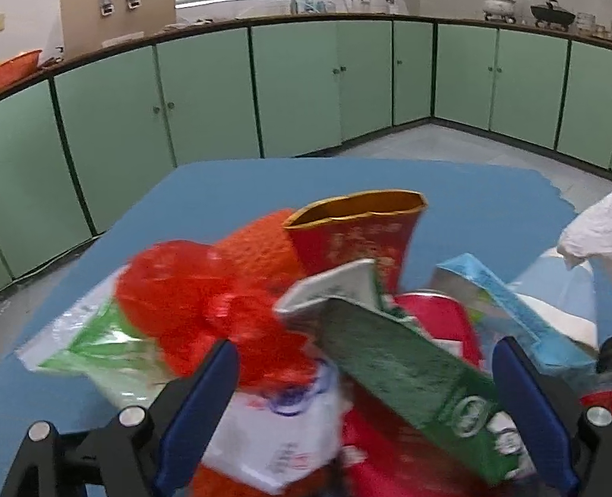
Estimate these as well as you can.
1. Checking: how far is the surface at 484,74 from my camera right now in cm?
About 193 cm.
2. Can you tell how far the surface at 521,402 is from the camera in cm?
About 8 cm.
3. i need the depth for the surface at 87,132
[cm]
About 120 cm.
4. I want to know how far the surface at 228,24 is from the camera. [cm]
About 134 cm.
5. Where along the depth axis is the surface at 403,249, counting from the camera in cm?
About 26 cm.
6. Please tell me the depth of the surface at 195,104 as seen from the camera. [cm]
About 144 cm.
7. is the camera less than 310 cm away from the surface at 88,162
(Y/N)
Y.
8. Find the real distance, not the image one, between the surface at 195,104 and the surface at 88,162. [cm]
About 52 cm.
